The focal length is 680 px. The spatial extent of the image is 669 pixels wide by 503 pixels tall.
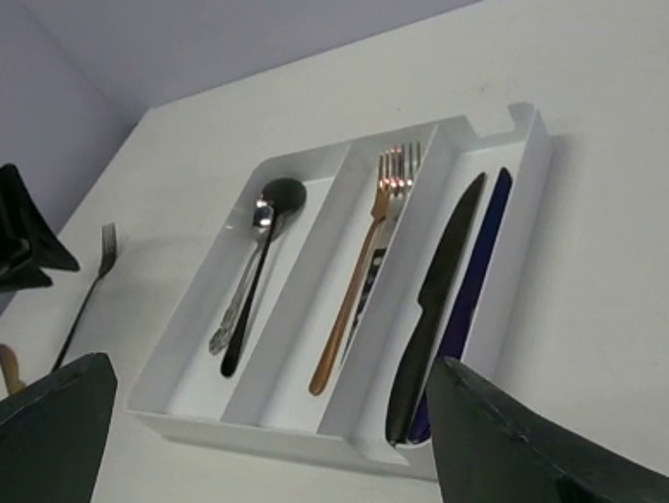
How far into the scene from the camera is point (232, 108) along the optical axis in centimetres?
84.1

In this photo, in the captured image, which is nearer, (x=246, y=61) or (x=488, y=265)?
(x=488, y=265)

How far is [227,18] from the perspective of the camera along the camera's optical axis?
821 millimetres

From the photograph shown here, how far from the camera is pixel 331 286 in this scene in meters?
0.505

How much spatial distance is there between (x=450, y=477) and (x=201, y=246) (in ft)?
1.798

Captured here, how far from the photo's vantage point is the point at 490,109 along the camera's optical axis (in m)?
0.556

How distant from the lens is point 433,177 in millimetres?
503

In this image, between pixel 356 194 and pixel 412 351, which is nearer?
pixel 412 351

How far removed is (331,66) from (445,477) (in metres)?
0.682

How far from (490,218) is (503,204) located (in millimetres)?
14

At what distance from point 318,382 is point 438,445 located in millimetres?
308

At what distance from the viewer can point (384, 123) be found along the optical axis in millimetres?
625

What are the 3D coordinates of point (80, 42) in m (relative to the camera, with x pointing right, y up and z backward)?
(-0.357, 0.294, -0.943)

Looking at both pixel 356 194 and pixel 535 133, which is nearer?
pixel 535 133

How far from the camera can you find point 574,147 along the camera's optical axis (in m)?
0.475

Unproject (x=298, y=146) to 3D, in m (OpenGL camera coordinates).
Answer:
(-0.037, 0.105, -0.683)

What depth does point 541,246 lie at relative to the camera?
16.92 inches

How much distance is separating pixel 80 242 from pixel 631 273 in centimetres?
64.8

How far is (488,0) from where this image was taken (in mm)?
679

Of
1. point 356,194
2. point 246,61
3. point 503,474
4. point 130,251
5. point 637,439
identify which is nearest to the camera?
point 503,474

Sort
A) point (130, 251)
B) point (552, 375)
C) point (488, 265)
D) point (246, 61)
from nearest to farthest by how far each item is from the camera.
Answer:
point (552, 375) → point (488, 265) → point (130, 251) → point (246, 61)

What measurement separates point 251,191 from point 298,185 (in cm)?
4.2

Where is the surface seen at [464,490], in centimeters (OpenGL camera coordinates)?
(2.3, -4.2, -11.8)
